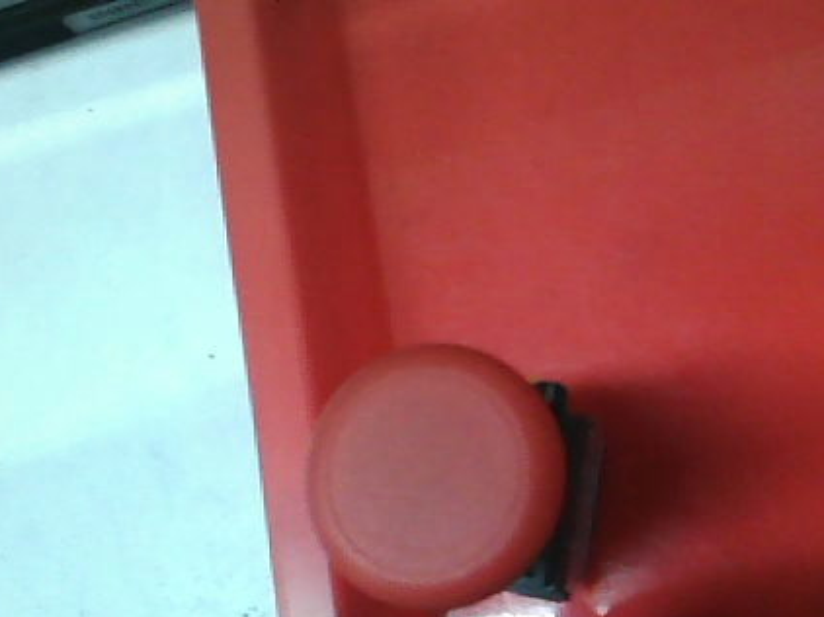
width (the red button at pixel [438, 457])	0.038 meters
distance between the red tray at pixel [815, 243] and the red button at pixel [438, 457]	0.113 meters
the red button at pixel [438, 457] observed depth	0.140 meters
